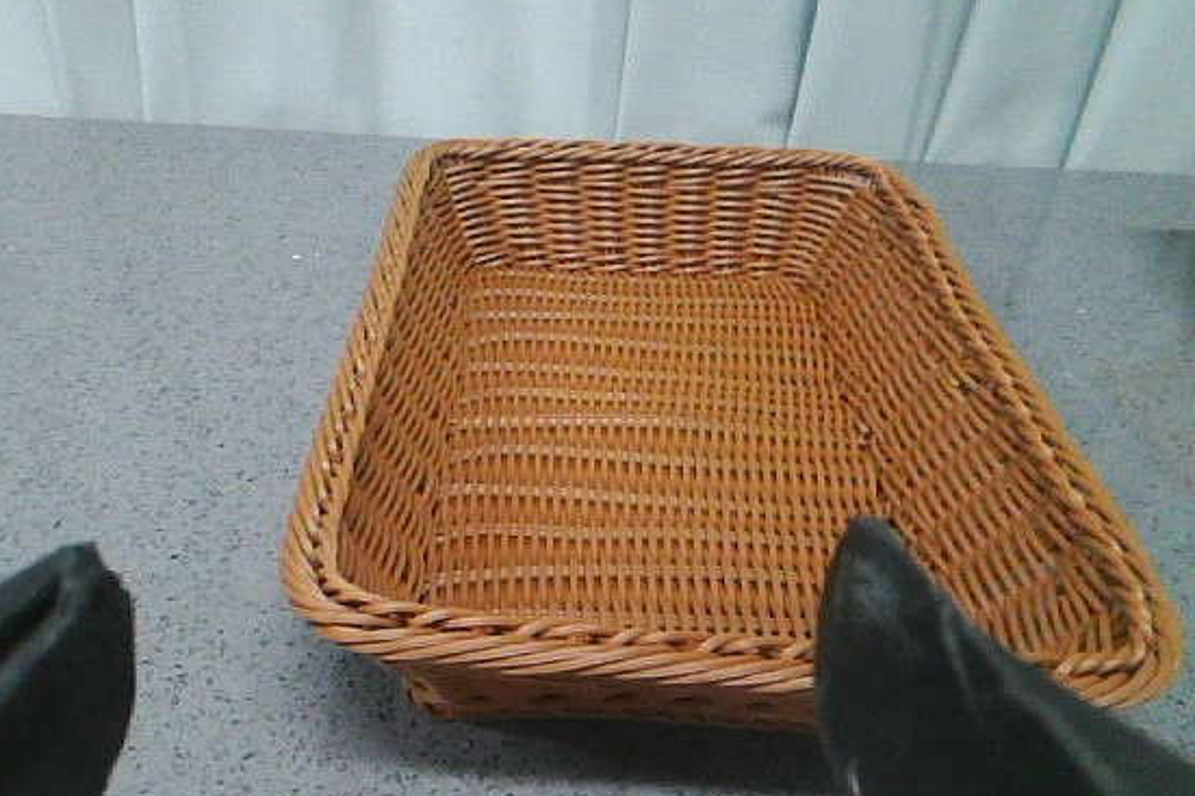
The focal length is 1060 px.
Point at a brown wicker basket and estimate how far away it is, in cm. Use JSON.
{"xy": [675, 638], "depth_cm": 26.9}
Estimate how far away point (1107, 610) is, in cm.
29.5
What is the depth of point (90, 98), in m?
0.703
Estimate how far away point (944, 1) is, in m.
0.653
